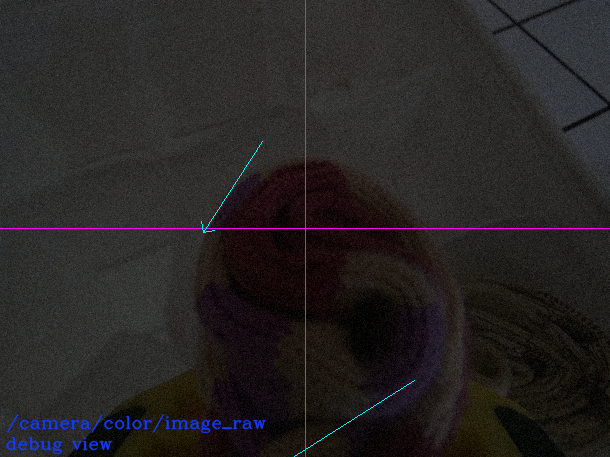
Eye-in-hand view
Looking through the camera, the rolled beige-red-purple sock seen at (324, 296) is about 5.6 centimeters away.
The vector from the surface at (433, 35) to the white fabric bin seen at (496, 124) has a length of 5.7 centimeters.
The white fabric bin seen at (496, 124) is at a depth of 15.3 centimeters.
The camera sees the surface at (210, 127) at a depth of 25.1 centimeters.
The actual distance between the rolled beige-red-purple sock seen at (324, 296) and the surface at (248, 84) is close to 20.0 centimeters.
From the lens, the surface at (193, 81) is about 20.6 centimeters away.
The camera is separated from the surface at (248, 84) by 22.6 centimeters.
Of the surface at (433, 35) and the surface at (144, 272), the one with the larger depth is the surface at (144, 272).
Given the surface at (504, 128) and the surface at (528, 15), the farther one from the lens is the surface at (528, 15).
